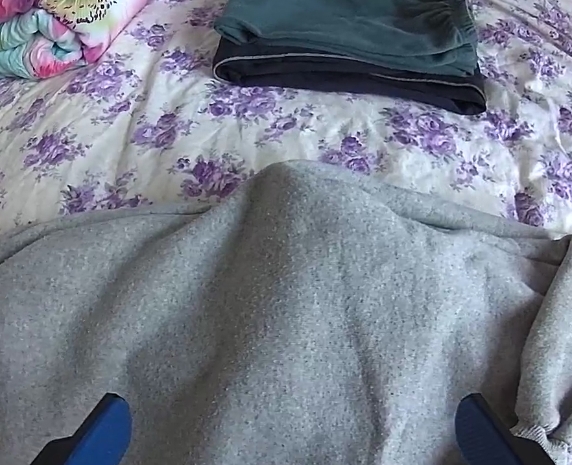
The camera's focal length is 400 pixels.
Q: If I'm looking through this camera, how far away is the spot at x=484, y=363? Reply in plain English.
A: The depth of the spot at x=484, y=363 is 8 inches.
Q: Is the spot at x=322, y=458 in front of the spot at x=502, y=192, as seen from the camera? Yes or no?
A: yes
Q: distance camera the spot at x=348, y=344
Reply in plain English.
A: The spot at x=348, y=344 is at a depth of 7 inches.
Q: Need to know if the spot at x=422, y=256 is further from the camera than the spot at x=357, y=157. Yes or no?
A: no
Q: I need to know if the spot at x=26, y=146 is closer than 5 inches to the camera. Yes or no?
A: no
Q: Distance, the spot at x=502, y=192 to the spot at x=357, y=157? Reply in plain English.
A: The segment joining the spot at x=502, y=192 and the spot at x=357, y=157 has a length of 5 inches.
